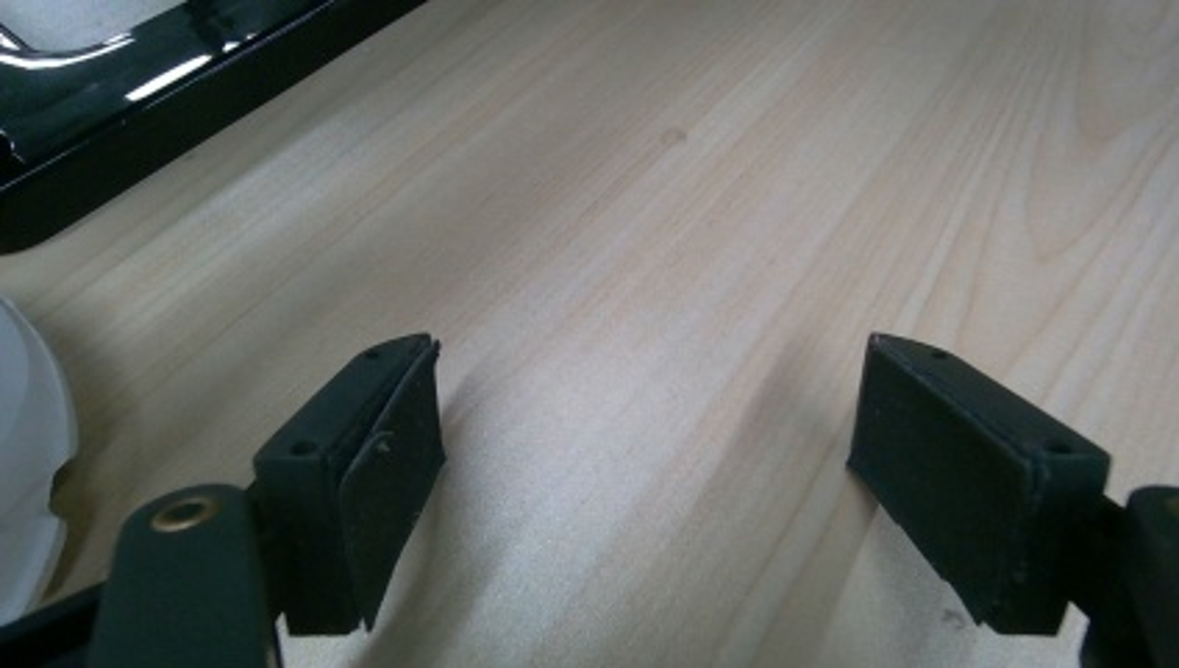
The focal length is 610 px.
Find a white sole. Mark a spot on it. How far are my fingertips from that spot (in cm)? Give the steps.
Where the fingertips would meet: at (641, 374), depth ≈ 11.4 cm
White sole: at (23, 418), depth ≈ 8.6 cm
Forward = object depth − fingertip depth = 8.6 − 11.4 = -2.8 cm
Right of the fingertips ≈ -9.1 cm
Down from the fingertips ≈ 0.5 cm
Distance = √(forward² + right² + down²) = √((-2.8)² + (-9.1)² + 0.5²) = 9.5 cm
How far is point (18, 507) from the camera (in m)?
0.084
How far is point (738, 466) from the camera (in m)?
0.104
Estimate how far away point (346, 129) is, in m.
0.144
